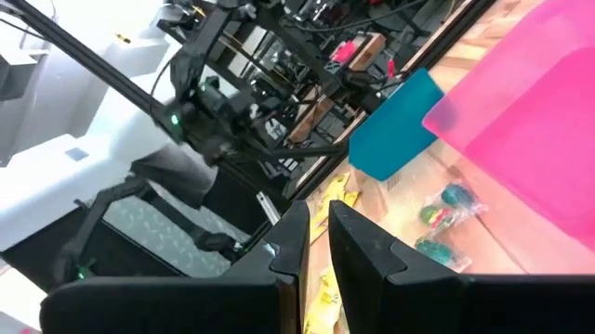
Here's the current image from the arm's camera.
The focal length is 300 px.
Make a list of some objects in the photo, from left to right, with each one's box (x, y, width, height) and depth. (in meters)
1. yellow wrapper: [304, 267, 37, 67], 0.391 m
2. yellow wrapper: [311, 173, 39, 53], 0.667 m
3. teal plastic bin: [349, 70, 94, 111], 0.472 m
4. clear plastic candy bag: [419, 181, 68, 54], 0.342 m
5. pink plastic bin: [423, 0, 172, 250], 0.343 m

